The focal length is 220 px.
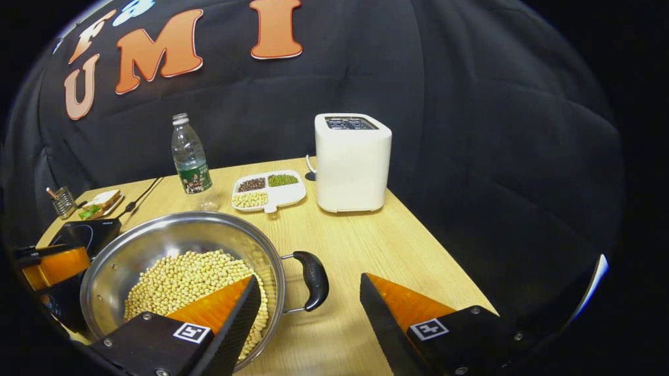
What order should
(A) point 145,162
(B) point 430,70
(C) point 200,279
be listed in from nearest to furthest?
(C) point 200,279 → (A) point 145,162 → (B) point 430,70

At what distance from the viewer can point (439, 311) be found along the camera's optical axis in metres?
0.082

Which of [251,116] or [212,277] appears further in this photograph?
[251,116]

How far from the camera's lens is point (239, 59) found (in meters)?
0.471

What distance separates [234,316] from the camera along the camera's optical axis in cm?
8.0

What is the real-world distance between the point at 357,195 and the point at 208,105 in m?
0.539

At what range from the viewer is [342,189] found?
33.8 cm

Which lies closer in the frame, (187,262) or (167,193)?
(187,262)

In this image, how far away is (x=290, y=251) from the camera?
0.283 meters

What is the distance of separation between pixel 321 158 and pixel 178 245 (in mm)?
268

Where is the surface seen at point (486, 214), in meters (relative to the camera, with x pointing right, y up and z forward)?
(0.519, -0.099, 0.575)

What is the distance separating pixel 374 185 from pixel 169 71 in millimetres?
686

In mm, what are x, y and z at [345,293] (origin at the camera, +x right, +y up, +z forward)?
(16, -140, 219)

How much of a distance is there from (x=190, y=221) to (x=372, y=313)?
0.263 meters

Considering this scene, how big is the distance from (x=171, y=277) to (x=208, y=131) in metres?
0.530

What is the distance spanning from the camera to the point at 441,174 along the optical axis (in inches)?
28.17

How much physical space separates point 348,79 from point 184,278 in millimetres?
727

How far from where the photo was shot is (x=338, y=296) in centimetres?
21.6

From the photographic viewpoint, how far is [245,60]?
1.576 ft

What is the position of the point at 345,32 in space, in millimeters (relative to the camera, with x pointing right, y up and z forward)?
(61, 586, 523)

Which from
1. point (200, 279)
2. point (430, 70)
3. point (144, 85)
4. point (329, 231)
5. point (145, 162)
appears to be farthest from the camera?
point (430, 70)

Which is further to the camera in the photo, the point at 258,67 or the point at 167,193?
the point at 258,67

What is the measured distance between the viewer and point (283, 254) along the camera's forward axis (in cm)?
27.7
